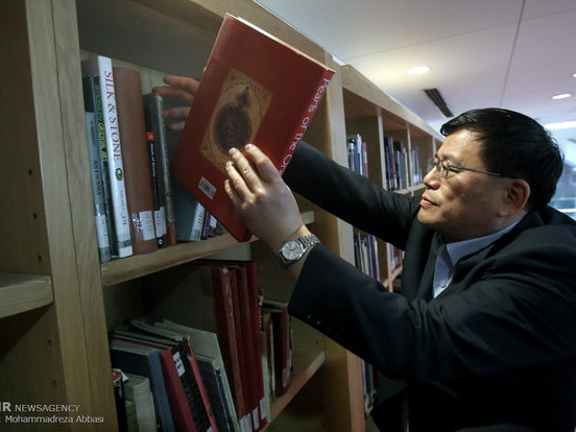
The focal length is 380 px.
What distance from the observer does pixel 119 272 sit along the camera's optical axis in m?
0.56

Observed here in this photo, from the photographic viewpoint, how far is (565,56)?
8.47 ft

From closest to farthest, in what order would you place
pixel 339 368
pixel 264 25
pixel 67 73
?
pixel 67 73 → pixel 264 25 → pixel 339 368

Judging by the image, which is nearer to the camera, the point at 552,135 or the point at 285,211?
the point at 285,211

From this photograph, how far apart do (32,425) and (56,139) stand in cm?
39

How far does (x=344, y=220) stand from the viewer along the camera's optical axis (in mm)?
1194

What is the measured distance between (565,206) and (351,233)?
6.98 meters

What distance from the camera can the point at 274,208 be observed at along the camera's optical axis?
2.17 ft

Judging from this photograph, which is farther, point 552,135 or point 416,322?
point 552,135

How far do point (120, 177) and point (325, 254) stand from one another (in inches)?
14.6

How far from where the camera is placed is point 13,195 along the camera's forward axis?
1.59ft

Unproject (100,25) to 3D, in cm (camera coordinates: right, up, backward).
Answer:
(-35, 36, -72)

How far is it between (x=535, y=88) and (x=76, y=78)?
4.18 meters

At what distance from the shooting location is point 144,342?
0.67m

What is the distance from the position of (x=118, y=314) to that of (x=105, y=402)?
430mm

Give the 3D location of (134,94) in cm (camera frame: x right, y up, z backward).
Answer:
(-24, 19, -60)

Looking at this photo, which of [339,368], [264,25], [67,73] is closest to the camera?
[67,73]

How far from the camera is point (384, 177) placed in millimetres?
2003

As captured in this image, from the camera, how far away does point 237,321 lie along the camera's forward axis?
0.82 m

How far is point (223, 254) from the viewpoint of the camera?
1.26m

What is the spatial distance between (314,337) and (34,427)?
84 centimetres

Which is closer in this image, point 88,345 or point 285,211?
point 88,345

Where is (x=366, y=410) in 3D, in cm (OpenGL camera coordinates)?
(36, -90, -176)
